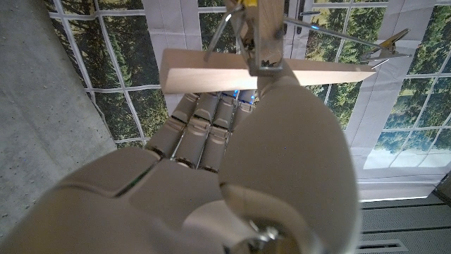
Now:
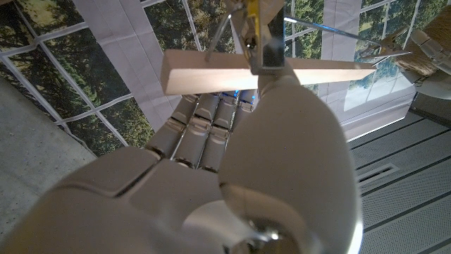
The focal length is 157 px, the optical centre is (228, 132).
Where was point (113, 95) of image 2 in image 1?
[144, 81]
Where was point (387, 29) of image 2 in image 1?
[429, 102]
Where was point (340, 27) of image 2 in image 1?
[380, 85]
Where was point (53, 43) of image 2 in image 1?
[110, 19]
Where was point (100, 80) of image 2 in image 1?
[138, 63]
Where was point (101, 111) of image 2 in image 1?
[129, 92]
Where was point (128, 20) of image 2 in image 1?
[182, 19]
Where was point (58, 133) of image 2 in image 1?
[84, 99]
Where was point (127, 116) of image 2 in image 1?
[151, 104]
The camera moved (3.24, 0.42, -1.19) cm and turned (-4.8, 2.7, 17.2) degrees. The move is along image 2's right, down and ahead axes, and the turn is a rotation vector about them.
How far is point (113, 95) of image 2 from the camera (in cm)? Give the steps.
In image 1: (144, 81)
Lens distortion: small
Without the rotation = (144, 81) rotated by (4.8, -2.7, -17.2) degrees = (118, 95)
Disparity in x = 118 - 113 = 5 px, too small to triangulate
Estimated depth ≈ 52.8 cm
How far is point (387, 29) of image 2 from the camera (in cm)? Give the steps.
In image 1: (429, 102)
Lens distortion: small, but non-square pixels can throw off triangulation
Estimated depth ≈ 63.5 cm
